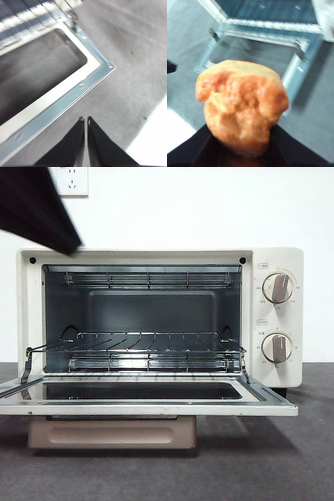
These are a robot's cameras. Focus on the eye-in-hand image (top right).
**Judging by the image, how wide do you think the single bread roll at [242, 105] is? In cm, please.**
4.6 cm

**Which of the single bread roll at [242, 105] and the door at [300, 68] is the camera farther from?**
The door

